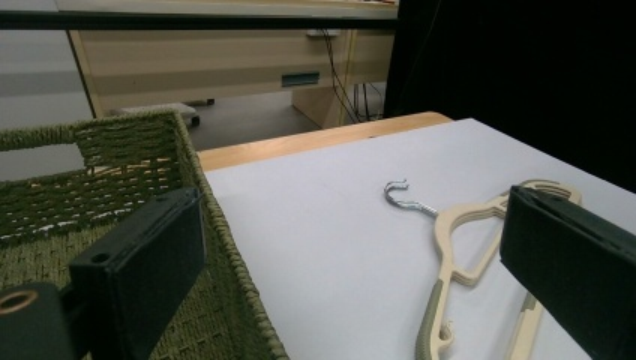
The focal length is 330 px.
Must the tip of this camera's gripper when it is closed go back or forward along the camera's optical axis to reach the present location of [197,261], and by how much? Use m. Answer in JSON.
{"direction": "back", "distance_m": 0.026}

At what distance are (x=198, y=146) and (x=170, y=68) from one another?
488 millimetres

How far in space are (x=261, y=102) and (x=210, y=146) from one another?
0.69 meters

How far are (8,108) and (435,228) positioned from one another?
4.543ft

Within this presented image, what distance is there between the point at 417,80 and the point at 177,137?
139.2 centimetres

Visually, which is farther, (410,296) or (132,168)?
(132,168)

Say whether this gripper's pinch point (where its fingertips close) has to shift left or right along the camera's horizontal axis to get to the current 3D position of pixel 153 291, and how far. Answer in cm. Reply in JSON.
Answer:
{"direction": "left", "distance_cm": 4.4}

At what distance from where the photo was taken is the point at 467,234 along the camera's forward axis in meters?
0.39

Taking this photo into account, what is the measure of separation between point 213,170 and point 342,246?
222 mm

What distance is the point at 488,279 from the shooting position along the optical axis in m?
0.34

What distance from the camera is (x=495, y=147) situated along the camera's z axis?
0.61 m

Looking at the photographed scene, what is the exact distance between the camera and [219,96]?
4.828 feet

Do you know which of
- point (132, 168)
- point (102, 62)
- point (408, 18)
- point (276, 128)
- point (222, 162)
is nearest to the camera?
point (132, 168)

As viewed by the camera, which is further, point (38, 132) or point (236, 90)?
point (236, 90)

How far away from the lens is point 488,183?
1.628 ft

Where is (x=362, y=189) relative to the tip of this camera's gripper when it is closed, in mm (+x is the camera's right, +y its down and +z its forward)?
(52, 6, 342)

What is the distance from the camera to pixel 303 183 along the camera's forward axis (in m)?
0.45

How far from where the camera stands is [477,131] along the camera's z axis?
66.4cm

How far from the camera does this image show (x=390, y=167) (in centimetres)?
51.5

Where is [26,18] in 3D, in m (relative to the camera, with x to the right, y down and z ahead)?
(-0.703, -0.388, 0.780)

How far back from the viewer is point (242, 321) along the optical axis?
19.5 centimetres

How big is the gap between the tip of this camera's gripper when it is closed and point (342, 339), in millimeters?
199

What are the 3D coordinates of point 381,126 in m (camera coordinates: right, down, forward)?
(0.133, -0.112, 0.686)

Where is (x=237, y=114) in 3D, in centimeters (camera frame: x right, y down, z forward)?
(-51.8, -41.8, 208.9)

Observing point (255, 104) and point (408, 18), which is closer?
point (408, 18)

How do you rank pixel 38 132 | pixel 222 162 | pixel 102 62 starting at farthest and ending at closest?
pixel 102 62
pixel 222 162
pixel 38 132
